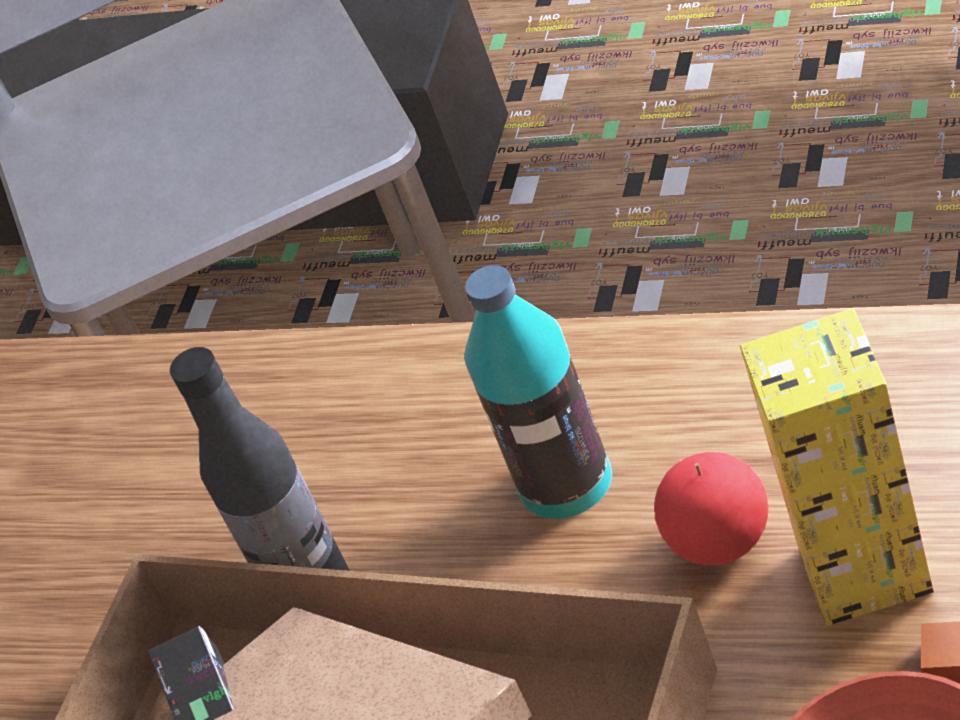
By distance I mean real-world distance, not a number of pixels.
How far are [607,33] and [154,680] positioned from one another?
6.064 ft

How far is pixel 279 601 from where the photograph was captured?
1.562m

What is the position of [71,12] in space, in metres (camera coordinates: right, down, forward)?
(-0.473, -0.402, 2.676)

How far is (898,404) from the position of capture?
158.4cm

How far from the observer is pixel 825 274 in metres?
2.817

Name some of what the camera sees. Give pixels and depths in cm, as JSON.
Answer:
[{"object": "box", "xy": [839, 465], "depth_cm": 137.1}]

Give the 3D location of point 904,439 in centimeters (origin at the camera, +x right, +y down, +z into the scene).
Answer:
(28.7, 5.4, 156.1)

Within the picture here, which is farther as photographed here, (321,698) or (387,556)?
(387,556)

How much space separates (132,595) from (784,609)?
44.0 centimetres

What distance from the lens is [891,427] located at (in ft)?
4.451

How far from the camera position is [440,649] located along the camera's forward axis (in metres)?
1.544

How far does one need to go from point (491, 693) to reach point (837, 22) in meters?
1.972

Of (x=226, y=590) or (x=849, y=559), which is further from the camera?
(x=226, y=590)

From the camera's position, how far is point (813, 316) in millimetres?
1663

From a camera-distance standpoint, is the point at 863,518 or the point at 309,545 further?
the point at 309,545

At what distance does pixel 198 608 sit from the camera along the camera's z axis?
1.601 m

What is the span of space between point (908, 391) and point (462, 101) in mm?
1516

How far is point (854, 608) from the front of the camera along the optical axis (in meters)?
1.464
